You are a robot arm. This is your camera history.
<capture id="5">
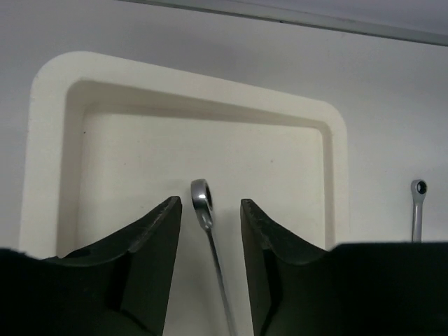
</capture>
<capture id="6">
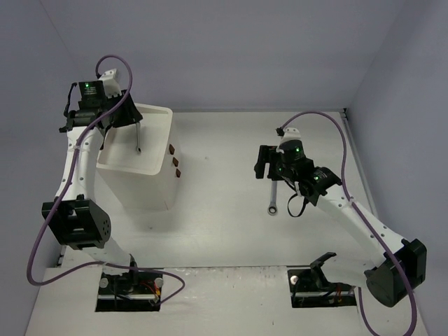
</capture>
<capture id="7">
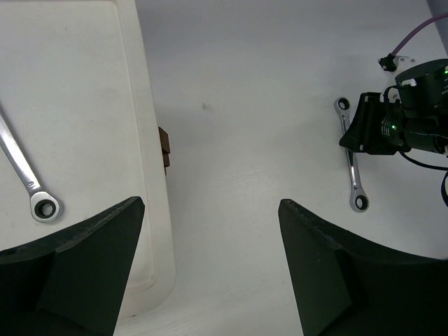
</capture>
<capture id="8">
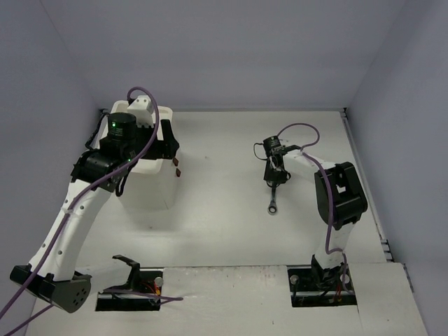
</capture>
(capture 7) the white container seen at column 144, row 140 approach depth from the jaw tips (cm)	7.3
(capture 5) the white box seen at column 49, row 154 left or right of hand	left
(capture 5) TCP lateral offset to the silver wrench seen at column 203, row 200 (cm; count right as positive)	-0.5
